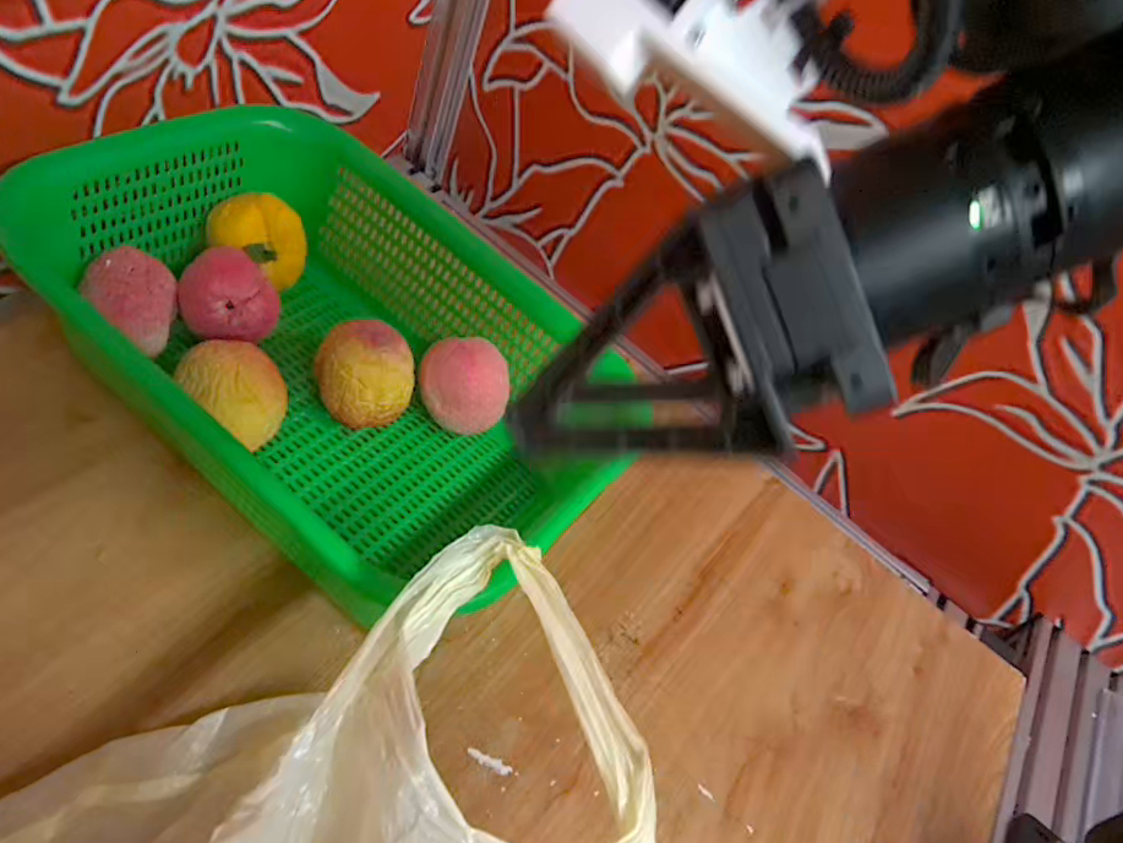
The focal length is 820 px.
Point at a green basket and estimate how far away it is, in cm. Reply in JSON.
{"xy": [360, 502], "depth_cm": 54.4}
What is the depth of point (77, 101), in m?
0.523
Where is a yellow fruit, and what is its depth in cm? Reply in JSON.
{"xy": [255, 221], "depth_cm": 58.5}
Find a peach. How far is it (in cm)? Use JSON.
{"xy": [360, 359], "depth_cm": 54.3}
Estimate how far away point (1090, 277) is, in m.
0.251
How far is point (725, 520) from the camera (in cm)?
66.4
